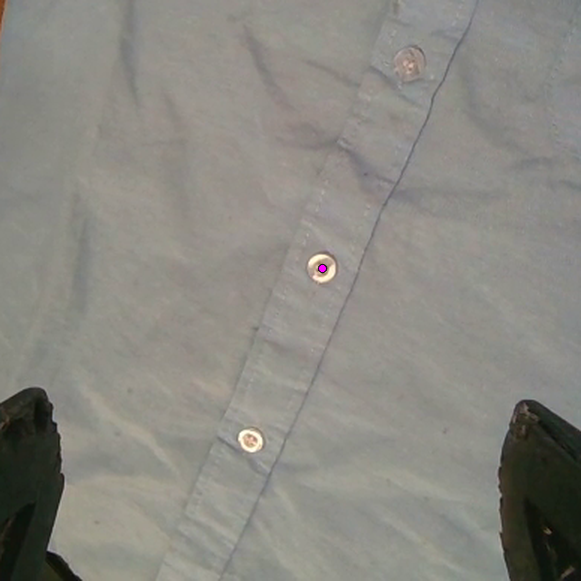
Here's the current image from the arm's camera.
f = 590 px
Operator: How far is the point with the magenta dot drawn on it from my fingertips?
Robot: approx. 0.142 meters
